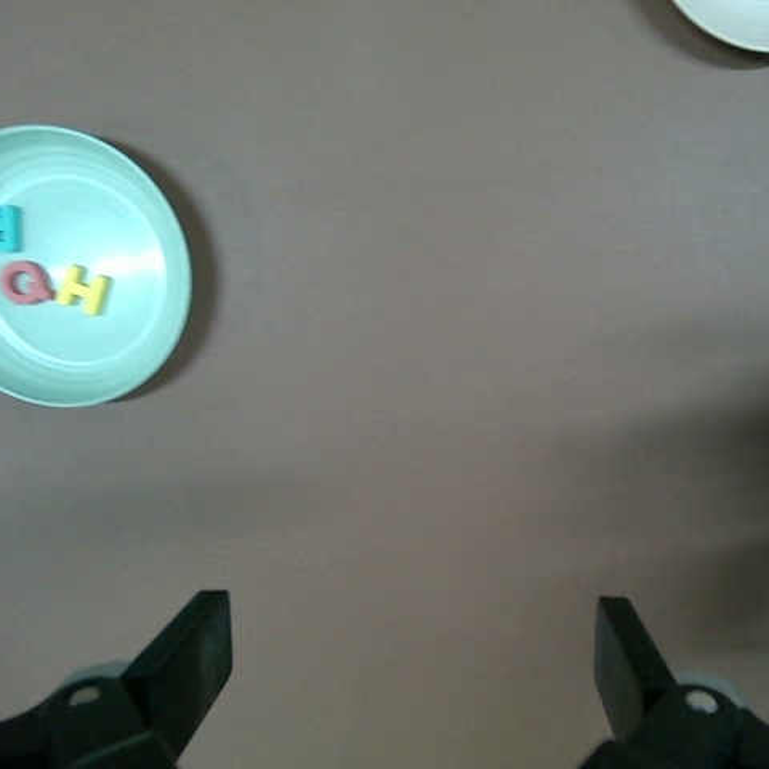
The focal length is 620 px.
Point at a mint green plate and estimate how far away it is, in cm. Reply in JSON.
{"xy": [90, 212], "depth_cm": 45.4}
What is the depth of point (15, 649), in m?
0.520
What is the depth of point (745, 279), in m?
0.471
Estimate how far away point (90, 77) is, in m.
0.444
